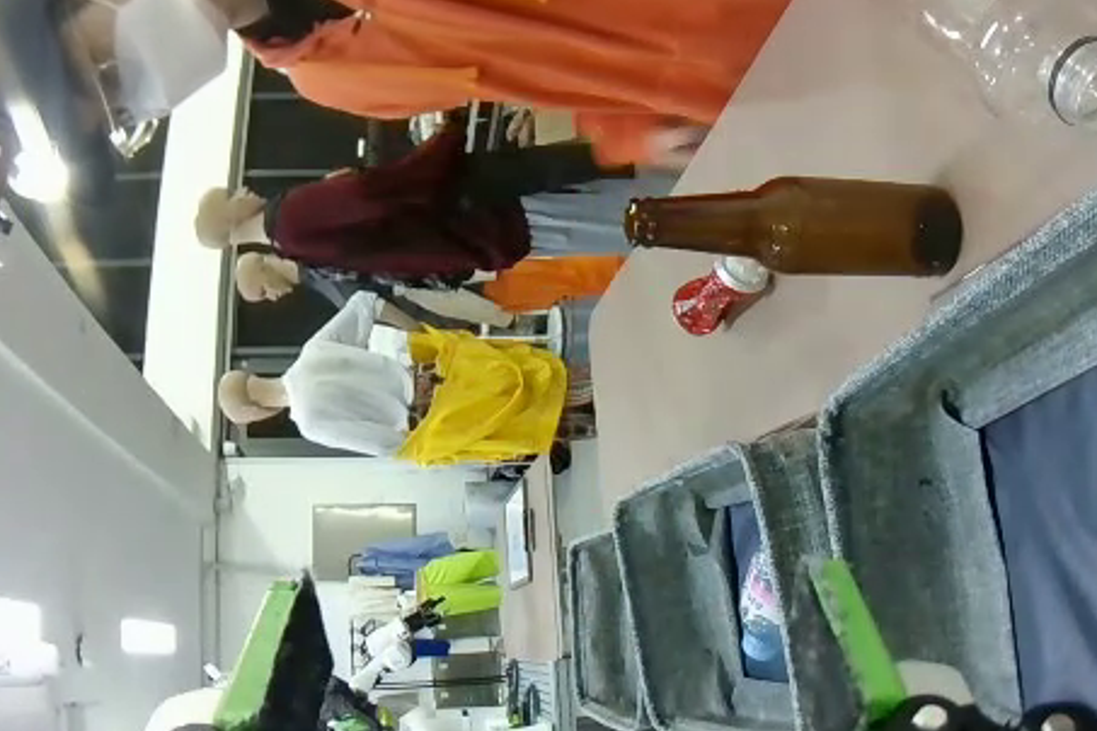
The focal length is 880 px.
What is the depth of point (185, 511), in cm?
475.0
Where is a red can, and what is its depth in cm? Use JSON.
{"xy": [703, 303], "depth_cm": 76.8}
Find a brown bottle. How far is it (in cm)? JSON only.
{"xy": [793, 223], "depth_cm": 44.1}
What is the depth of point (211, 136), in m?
5.475
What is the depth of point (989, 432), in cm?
42.9
